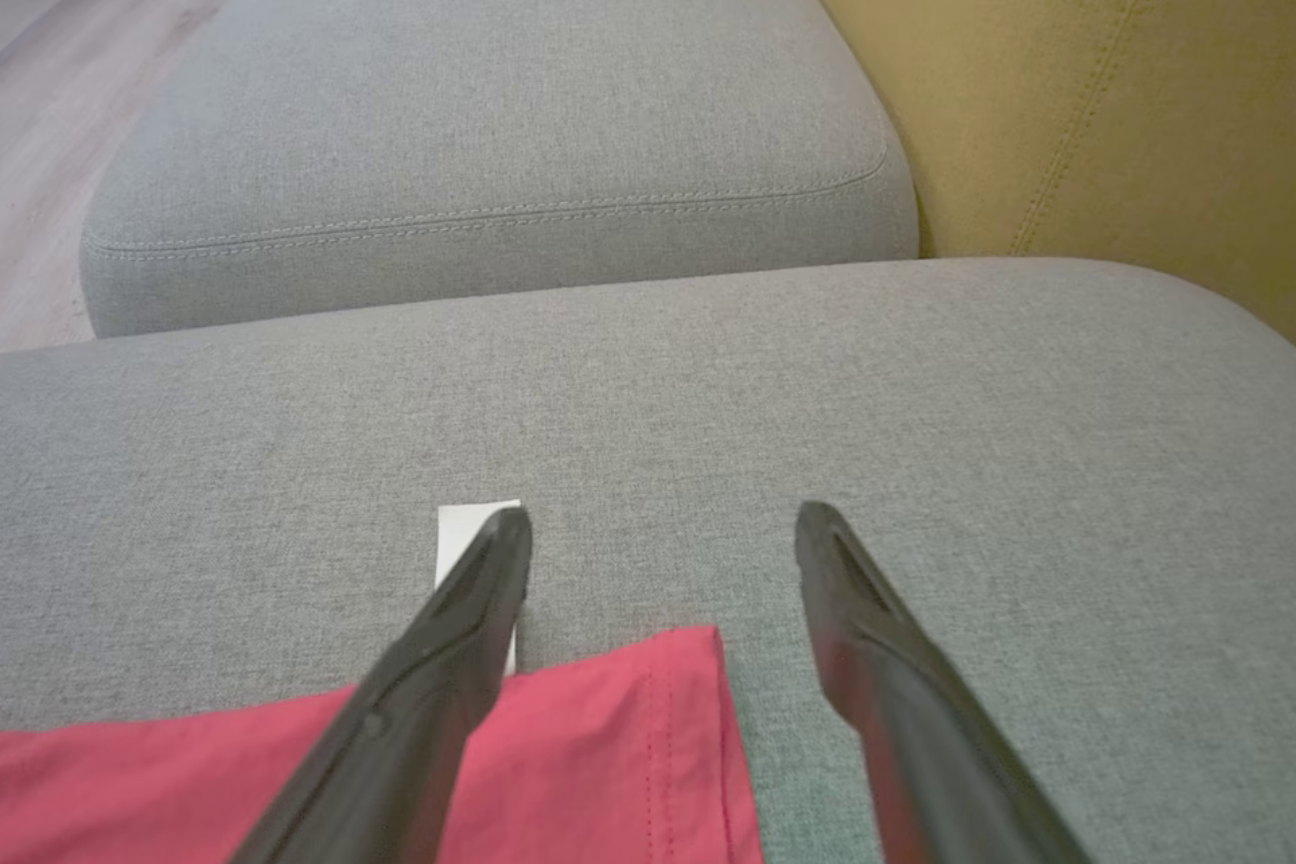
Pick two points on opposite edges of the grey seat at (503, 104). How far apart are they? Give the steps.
Physical span ≈ 50.2 cm
Edge pixels: (127, 141), (860, 70)
Span in pixels = √((860 - 127)² + (141 - 70)²) = 736 px
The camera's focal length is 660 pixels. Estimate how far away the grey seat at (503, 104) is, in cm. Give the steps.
Distance = focal length · physical span / span in pixels = 660 · 50.2 / 736 = 45.0 cm
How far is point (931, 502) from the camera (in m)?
0.21
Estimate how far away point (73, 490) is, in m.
0.22
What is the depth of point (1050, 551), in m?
0.20
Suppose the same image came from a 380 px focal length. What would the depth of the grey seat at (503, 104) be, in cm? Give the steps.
Distance = focal length · physical span / span in pixels = 380 · 50.2 / 736 = 25.9 cm
